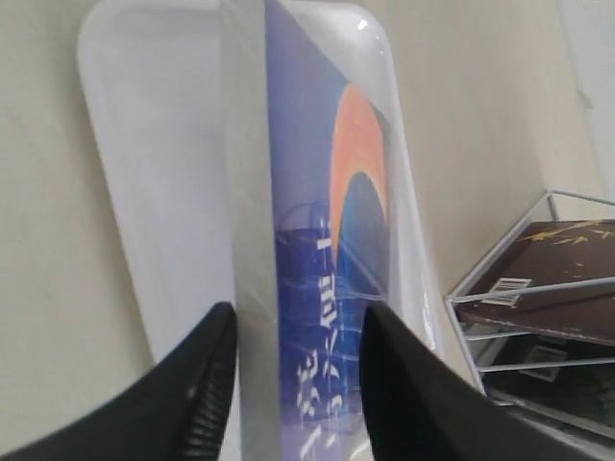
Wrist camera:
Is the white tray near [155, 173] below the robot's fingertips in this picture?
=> No.
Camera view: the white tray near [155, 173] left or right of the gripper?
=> For alignment with the white tray near [155, 173], the direction of travel is left.
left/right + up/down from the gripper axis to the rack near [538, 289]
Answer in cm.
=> To line the gripper up with the rack near [538, 289] in its own frame, it should move 16.5 cm to the right and 9.7 cm down.
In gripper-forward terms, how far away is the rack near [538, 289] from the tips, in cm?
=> The forward offset of the rack near [538, 289] from the gripper's fingertips along the tool axis is 19.0 cm.
